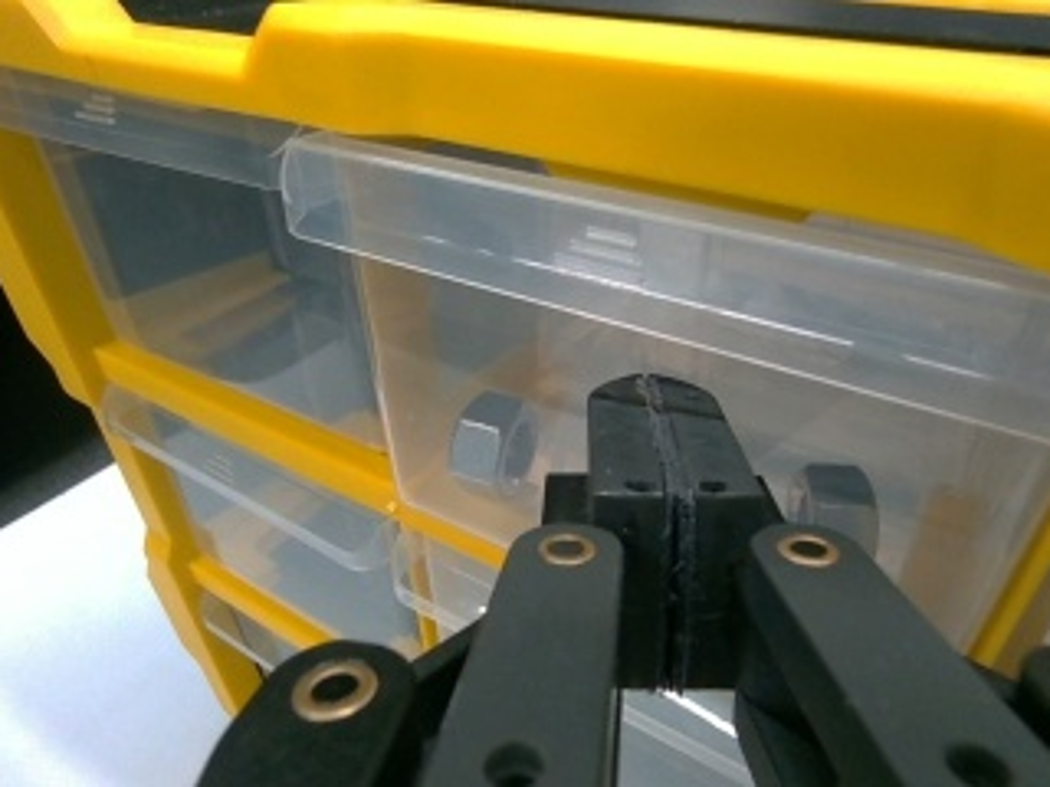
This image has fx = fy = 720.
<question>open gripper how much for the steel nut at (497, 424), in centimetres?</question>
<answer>1.6 centimetres</answer>
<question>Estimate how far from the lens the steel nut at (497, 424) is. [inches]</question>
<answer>5.4 inches</answer>
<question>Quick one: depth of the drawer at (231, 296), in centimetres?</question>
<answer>17.7 centimetres</answer>
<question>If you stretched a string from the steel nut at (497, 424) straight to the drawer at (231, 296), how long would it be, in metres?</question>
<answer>0.087 metres</answer>
